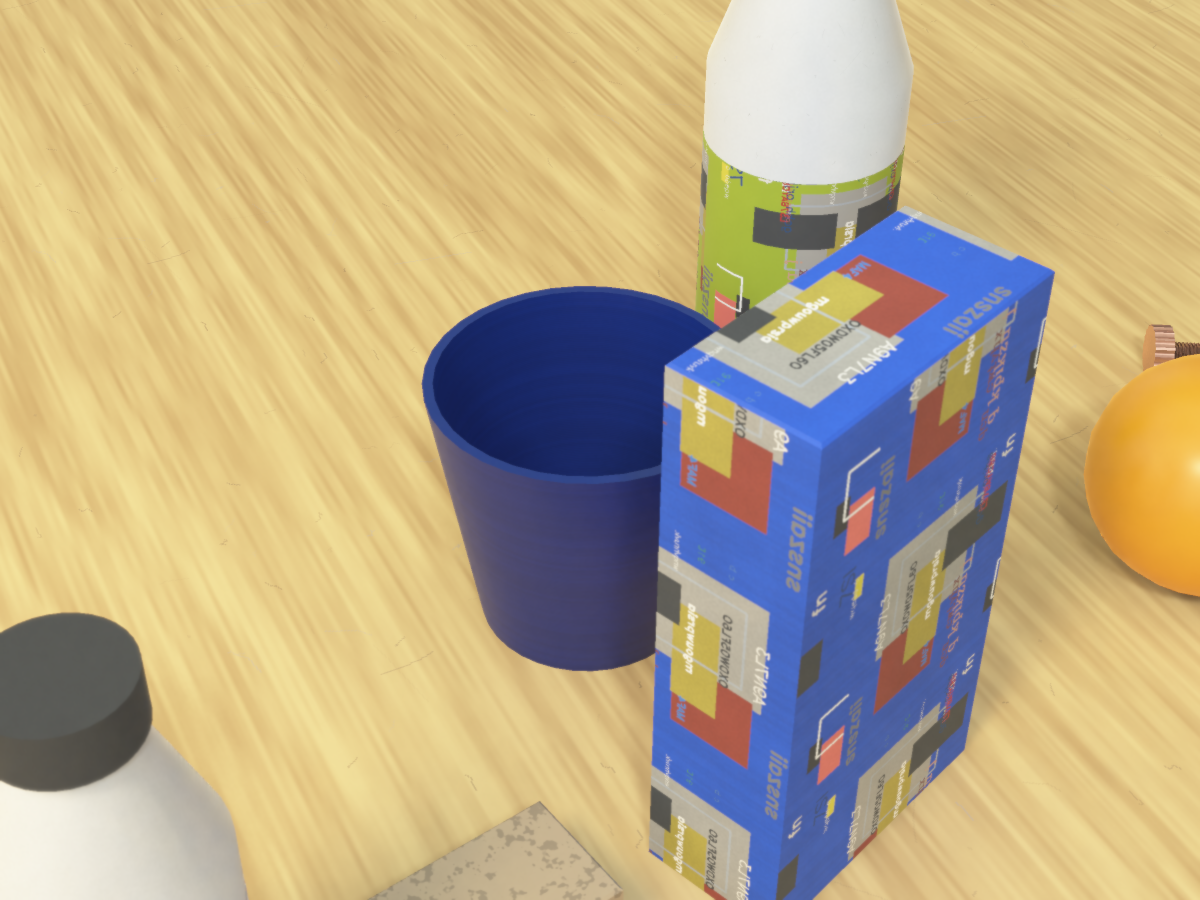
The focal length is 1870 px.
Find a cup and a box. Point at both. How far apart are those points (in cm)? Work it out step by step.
Cup: pixel (565, 418), depth ≈ 56.8 cm
Box: pixel (833, 550), depth ≈ 39.5 cm
Gap in the image plane ≈ 6.7 cm
Depth gap = 56.8 - 39.5 = 17.3 cm
Straight-line distance = √(gap in the image plane² + depth gap²) = √(6.7² + 17.3²) = 18.6 cm
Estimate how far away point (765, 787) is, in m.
0.439
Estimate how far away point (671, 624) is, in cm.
43.4
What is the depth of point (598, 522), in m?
0.492
